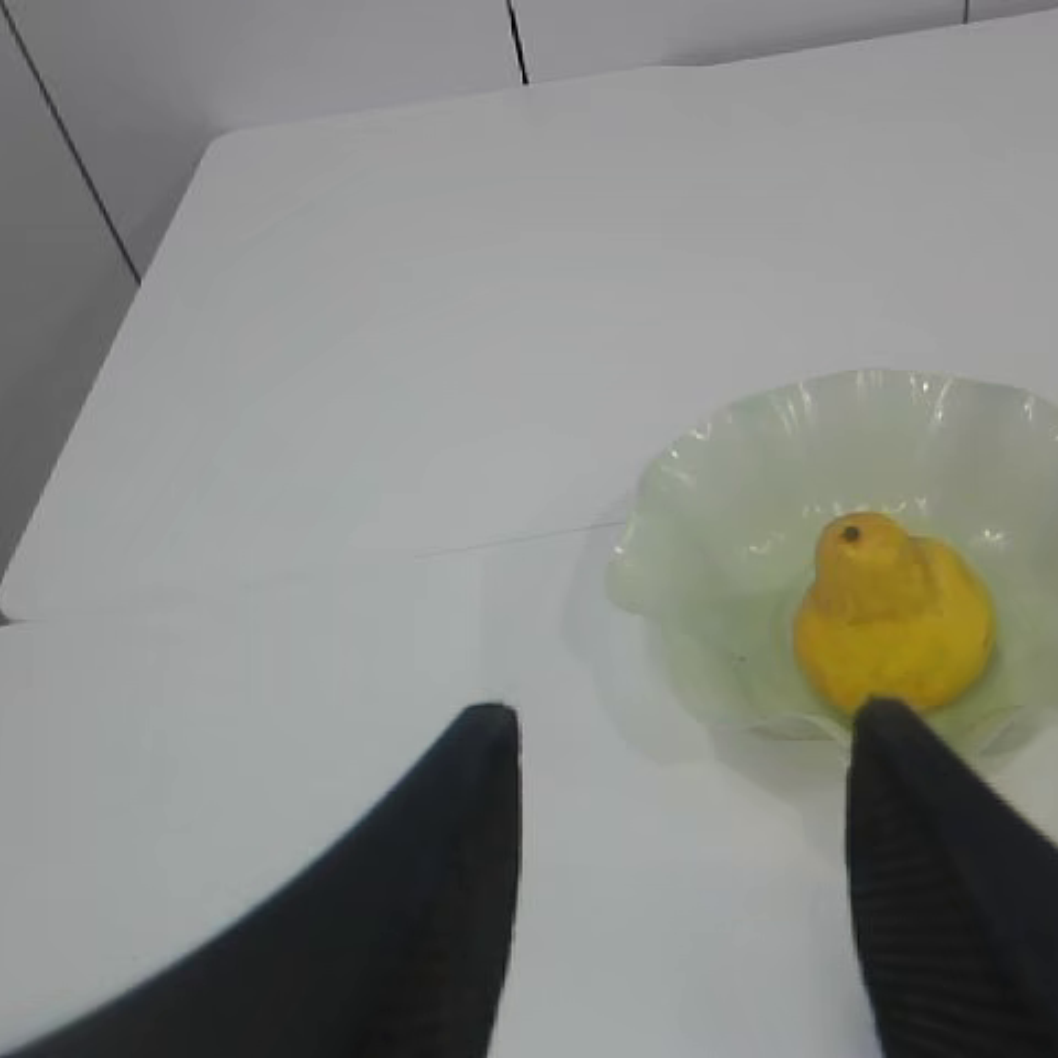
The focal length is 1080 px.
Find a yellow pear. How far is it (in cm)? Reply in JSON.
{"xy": [893, 622], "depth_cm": 38.3}
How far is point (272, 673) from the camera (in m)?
0.478
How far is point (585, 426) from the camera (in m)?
0.590
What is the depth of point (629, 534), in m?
0.452
